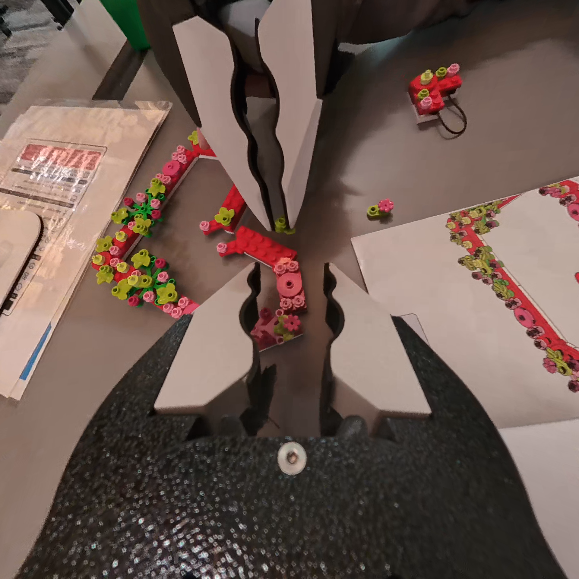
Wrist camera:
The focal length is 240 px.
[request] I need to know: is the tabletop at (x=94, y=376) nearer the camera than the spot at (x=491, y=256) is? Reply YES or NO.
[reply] NO.
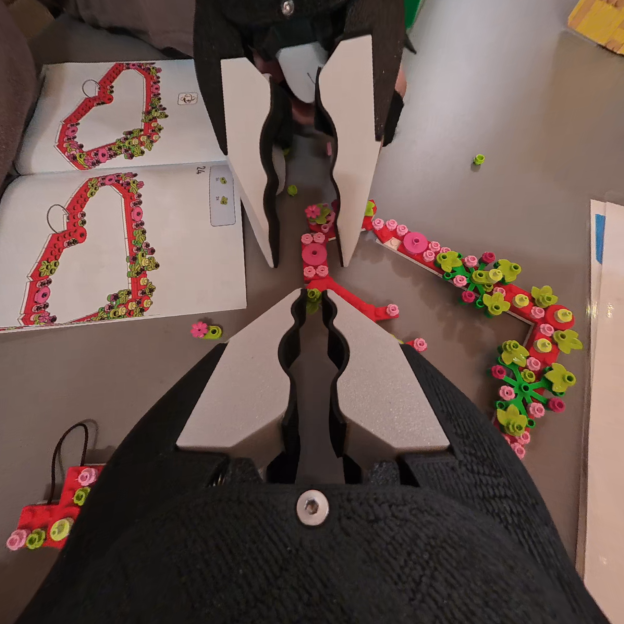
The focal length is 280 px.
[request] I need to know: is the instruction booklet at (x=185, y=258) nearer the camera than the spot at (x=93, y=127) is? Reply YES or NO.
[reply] YES.
